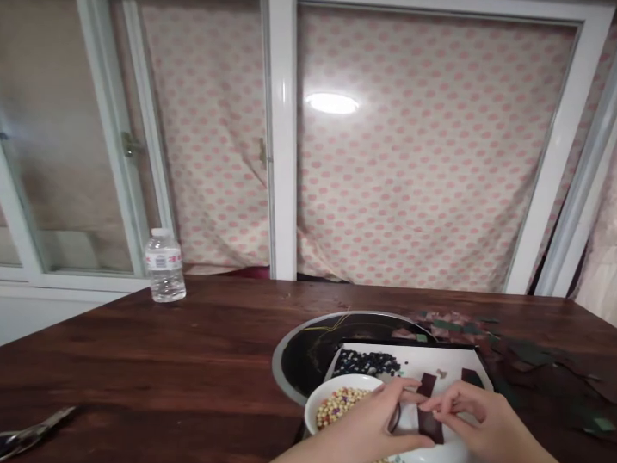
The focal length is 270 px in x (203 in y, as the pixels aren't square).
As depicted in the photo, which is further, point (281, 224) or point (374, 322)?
point (281, 224)

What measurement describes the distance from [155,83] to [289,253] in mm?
690

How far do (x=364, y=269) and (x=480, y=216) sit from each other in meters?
0.434

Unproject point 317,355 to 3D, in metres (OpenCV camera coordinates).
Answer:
(0.016, 0.289, 0.477)

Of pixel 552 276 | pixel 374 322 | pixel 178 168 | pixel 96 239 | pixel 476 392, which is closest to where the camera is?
pixel 476 392

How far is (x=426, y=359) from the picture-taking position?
411 millimetres

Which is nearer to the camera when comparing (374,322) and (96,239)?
(374,322)

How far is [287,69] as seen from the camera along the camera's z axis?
28.55 inches

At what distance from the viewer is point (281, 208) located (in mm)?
826

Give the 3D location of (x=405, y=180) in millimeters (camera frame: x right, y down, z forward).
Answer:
(278, -201, 764)

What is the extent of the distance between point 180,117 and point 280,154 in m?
0.331

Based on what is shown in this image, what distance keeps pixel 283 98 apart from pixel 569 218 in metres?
0.891

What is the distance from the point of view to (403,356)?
42.9 cm

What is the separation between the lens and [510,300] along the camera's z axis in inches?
27.04

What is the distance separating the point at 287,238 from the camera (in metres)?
0.854

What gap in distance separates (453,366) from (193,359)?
1.417 ft

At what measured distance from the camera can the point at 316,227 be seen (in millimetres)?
872

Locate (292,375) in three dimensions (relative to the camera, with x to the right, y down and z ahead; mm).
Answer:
(-24, 299, 432)

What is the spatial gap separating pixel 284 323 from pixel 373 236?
41.7cm

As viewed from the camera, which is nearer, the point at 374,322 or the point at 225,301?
the point at 374,322

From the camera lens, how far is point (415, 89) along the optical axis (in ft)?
2.325

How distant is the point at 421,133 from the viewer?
0.730m

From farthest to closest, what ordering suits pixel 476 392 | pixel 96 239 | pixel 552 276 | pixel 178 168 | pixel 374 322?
pixel 96 239, pixel 178 168, pixel 552 276, pixel 374 322, pixel 476 392
